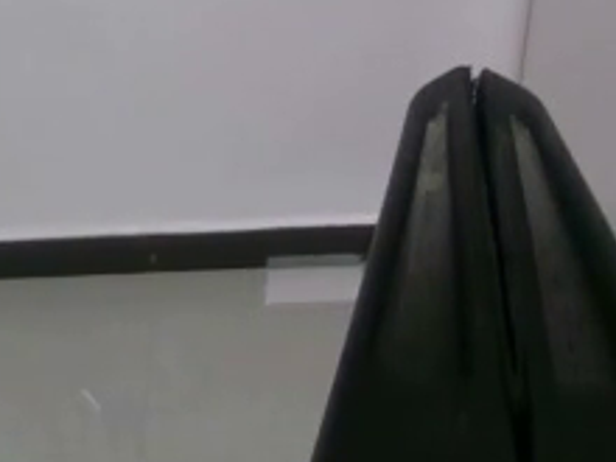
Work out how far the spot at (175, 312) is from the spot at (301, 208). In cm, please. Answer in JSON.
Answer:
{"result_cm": 22.2}
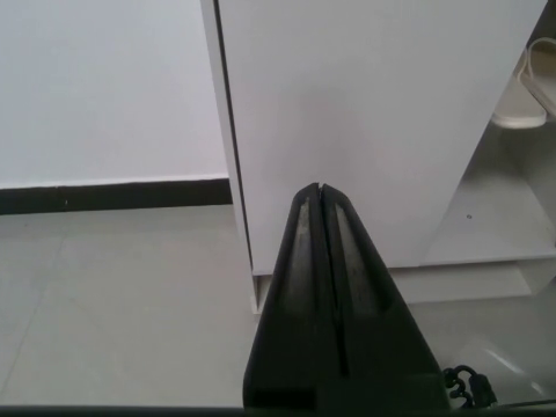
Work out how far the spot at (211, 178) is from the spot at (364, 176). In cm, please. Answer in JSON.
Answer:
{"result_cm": 49.0}
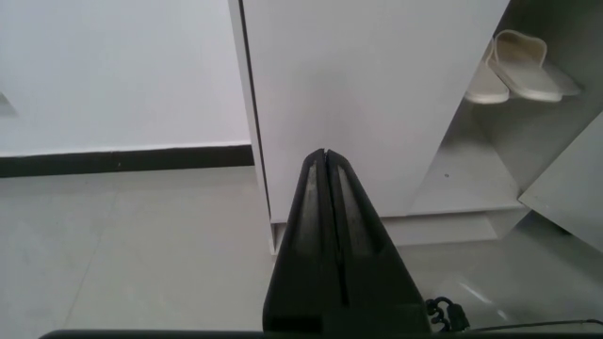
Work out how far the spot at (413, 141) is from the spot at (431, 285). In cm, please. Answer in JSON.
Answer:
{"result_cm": 43.0}
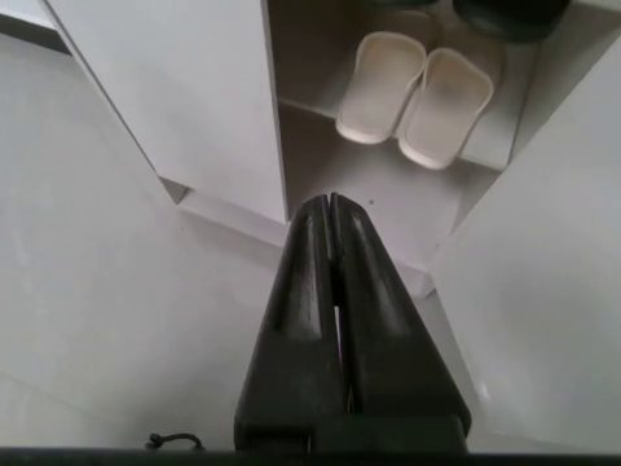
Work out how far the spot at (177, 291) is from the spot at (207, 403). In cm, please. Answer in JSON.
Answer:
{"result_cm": 24.2}
